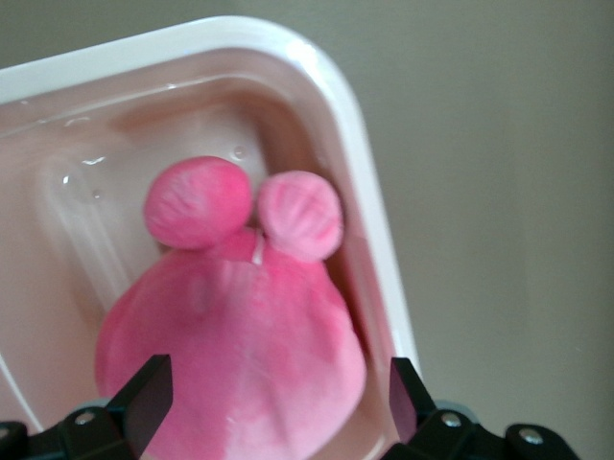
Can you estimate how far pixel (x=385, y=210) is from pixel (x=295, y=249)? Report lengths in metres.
0.144 meters
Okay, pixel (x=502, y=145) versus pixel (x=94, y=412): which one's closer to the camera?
pixel (x=94, y=412)
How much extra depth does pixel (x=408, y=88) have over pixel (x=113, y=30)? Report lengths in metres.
0.053 meters
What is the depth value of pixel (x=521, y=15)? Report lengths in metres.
0.320 meters
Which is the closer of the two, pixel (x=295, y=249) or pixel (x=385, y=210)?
pixel (x=295, y=249)
